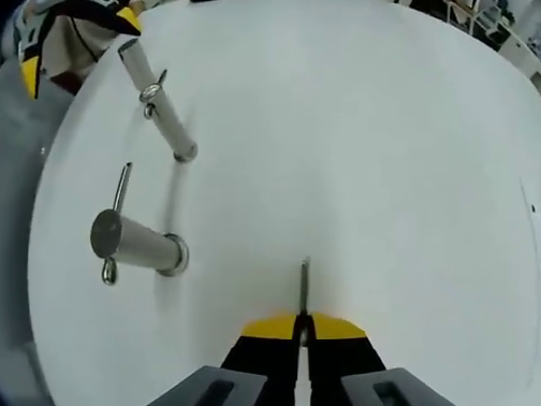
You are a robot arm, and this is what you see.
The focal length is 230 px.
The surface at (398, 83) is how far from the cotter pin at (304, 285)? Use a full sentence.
Going straight from the cotter pin at (304, 285) to the surface at (398, 83) covers 21.2 cm.

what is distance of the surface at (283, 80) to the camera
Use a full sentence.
The estimated depth of the surface at (283, 80) from the camera is 18.0 cm.

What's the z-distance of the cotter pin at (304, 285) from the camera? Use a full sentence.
The camera's distance to the cotter pin at (304, 285) comes out to 12.3 cm.

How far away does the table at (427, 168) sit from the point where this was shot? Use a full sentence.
The camera's distance to the table at (427, 168) comes out to 14.8 cm.

